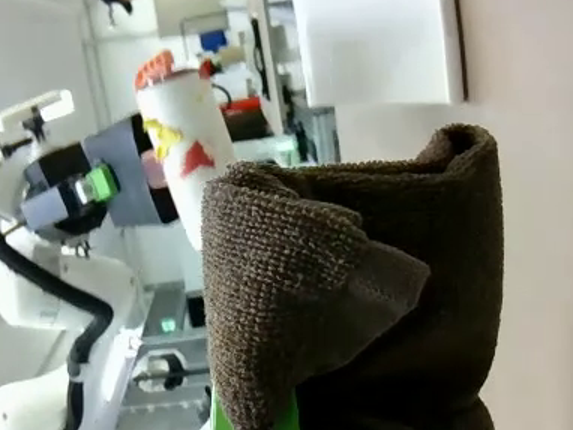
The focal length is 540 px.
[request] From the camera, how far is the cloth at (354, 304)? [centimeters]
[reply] 12.5 cm
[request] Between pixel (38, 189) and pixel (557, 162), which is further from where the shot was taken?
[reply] pixel (38, 189)
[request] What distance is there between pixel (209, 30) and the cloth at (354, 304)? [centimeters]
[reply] 510.5 cm
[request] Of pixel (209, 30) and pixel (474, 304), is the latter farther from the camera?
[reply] nope
